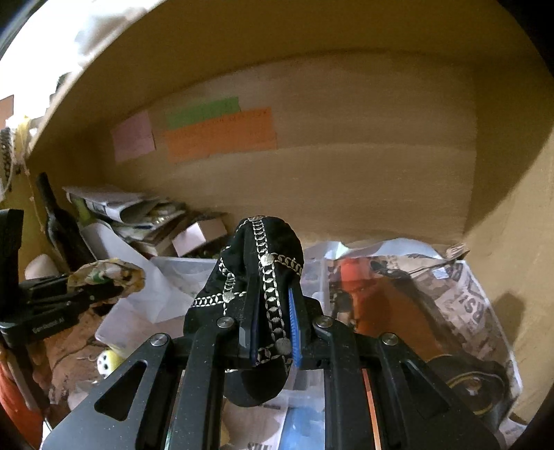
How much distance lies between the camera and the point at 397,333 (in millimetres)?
209

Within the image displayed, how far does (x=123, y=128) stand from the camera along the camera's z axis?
1.102 feet

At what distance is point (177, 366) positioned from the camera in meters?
0.06

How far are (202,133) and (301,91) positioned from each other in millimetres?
168

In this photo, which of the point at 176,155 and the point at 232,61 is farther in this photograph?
the point at 176,155

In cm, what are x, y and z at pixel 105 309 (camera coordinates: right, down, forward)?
(-31.2, 15.0, 28.7)

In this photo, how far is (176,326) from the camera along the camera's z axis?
26.4 centimetres

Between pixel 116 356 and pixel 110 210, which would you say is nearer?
pixel 116 356

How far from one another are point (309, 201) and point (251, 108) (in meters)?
0.16

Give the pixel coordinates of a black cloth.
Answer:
(284, 239)

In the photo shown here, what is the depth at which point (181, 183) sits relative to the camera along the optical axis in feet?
1.21

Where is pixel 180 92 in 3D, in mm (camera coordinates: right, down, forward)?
(-151, -227, 276)

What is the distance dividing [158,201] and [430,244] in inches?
19.77

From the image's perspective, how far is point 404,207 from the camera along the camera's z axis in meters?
0.28

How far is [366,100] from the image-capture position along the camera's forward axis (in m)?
0.22

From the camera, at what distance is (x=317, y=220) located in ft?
1.09

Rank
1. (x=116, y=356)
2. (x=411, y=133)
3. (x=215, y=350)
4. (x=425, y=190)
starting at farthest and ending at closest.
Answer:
(x=425, y=190)
(x=411, y=133)
(x=116, y=356)
(x=215, y=350)

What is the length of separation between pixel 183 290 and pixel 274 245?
27.1 cm
